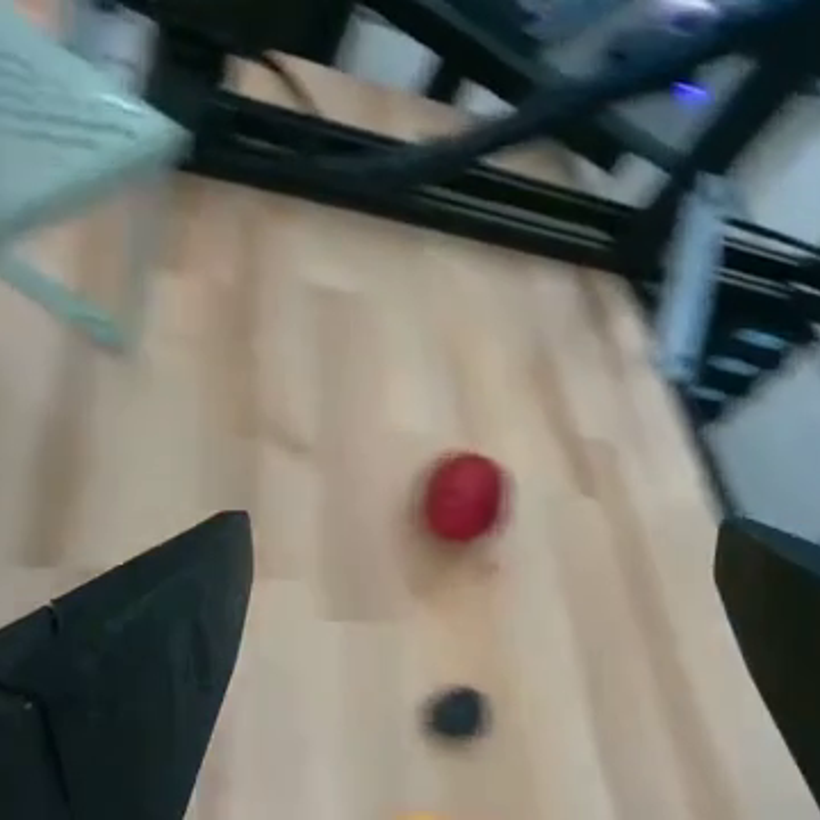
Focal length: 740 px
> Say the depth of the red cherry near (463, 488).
Approximately 362 millimeters
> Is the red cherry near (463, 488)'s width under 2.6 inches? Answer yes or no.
Yes
